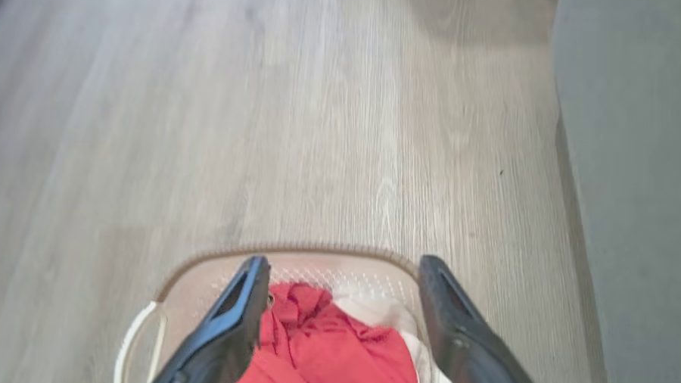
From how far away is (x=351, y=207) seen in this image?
54.0 centimetres

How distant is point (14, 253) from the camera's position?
2.356 ft

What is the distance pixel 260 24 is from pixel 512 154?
57.1cm

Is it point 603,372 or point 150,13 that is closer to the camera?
point 603,372

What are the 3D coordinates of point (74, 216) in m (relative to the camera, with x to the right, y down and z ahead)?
(-0.512, 0.047, 0.708)

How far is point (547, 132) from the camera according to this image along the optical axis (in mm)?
504

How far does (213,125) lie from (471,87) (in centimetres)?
45.5

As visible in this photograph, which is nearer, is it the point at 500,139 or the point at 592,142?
the point at 592,142

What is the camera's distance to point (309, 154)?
0.602 meters

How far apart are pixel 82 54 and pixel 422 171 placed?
3.105 ft

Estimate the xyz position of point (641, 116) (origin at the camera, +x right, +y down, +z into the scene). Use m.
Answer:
(0.191, -0.048, 0.235)

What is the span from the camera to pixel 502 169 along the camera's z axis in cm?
49.9

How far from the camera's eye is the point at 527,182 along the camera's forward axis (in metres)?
0.482

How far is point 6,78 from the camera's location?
3.374 feet

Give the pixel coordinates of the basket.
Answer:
(280, 253)

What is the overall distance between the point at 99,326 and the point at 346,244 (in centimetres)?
42.4

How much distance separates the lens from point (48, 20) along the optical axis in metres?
1.100

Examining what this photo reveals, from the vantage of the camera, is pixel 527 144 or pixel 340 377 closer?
pixel 340 377
